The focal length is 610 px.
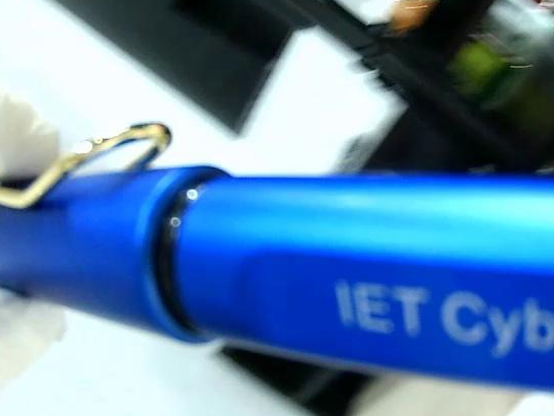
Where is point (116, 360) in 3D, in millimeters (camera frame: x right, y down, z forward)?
(-126, 116, 438)

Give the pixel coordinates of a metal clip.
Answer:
(85,159)

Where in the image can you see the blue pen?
(368,266)

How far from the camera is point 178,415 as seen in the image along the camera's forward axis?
432 mm

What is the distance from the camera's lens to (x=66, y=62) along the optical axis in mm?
551

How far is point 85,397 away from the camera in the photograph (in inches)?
16.43

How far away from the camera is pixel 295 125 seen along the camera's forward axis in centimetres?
59.2

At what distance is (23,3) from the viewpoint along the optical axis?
0.573 m

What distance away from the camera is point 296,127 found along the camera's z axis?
0.591 metres

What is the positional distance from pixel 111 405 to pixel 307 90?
1.214ft

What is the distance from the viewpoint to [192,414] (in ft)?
1.429

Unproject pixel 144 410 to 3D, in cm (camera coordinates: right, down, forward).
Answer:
(-10.3, 15.2, 42.6)

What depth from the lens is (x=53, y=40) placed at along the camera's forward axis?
1.837 ft

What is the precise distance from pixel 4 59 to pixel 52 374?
1.053 ft
